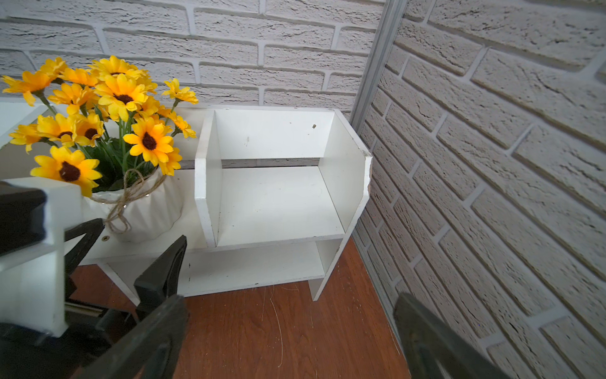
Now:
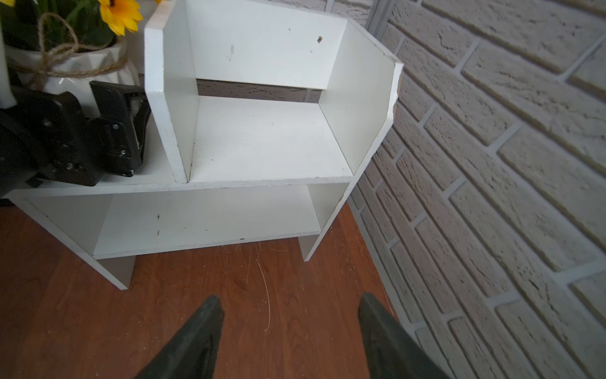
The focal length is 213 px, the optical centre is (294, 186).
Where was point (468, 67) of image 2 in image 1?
[441, 133]
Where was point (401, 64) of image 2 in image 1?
[370, 158]
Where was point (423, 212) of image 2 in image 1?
[419, 253]
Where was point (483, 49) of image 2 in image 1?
[451, 121]
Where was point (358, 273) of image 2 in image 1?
[364, 312]
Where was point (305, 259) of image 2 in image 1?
[314, 298]
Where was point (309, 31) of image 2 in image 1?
[306, 122]
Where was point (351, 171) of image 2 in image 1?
[343, 229]
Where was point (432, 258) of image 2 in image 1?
[430, 297]
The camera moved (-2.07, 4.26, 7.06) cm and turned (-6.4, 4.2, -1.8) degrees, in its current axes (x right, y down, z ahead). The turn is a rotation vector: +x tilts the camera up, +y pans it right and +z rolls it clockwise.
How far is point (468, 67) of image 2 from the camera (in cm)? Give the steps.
Match in image 1: (441, 133)
Lens distortion: small, but non-square pixels can throw off triangulation
Depth by eye ≈ 31.7 cm
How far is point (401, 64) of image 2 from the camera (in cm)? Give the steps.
Match in image 1: (370, 158)
Lens distortion: small, but non-square pixels can throw off triangulation
Depth by eye ≈ 19.0 cm
